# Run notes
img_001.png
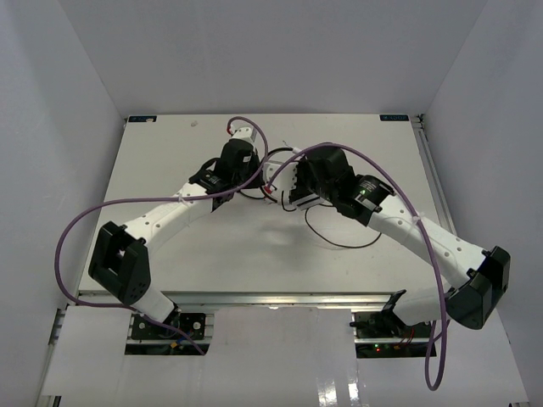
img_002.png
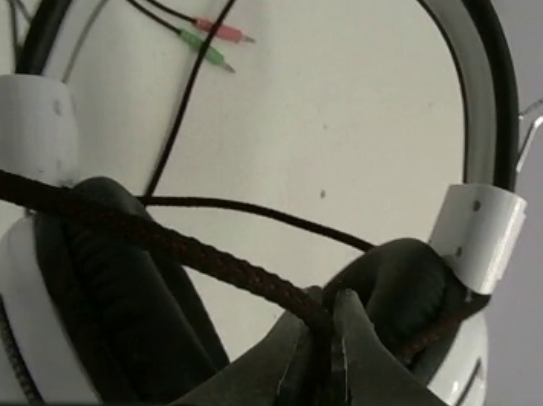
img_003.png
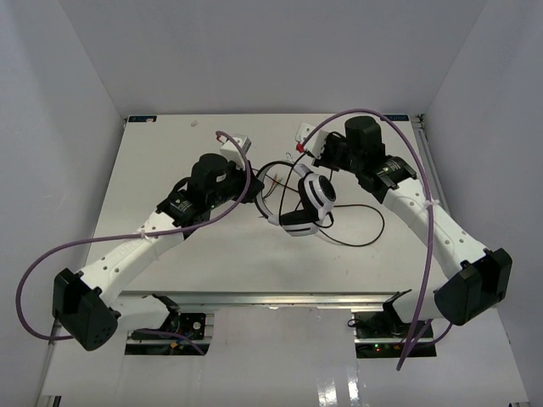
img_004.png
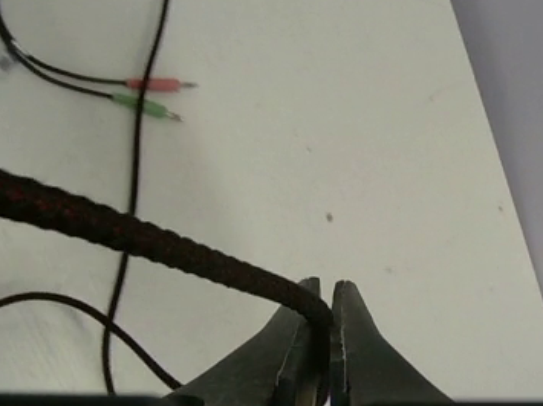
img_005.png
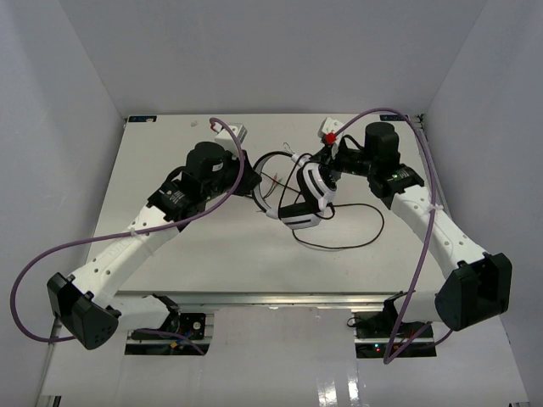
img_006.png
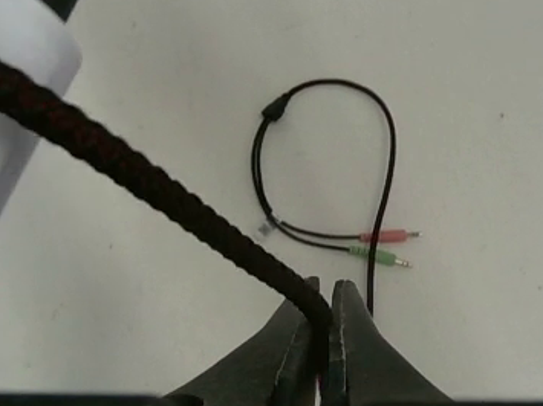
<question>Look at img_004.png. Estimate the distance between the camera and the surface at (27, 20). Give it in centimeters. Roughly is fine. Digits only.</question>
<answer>39</answer>
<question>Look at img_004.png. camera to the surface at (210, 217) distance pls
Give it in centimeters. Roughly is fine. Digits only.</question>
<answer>43</answer>
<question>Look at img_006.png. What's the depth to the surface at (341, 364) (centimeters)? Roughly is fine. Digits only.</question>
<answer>9</answer>
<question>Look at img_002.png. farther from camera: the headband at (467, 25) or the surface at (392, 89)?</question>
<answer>surface at (392, 89)</answer>
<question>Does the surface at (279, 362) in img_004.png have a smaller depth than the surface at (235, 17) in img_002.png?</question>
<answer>Yes.</answer>
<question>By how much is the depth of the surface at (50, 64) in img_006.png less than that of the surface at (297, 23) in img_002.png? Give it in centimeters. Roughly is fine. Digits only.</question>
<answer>37</answer>
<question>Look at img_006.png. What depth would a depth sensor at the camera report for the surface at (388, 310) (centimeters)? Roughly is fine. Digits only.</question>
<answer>42</answer>
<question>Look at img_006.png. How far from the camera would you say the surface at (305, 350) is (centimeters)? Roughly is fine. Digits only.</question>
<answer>10</answer>
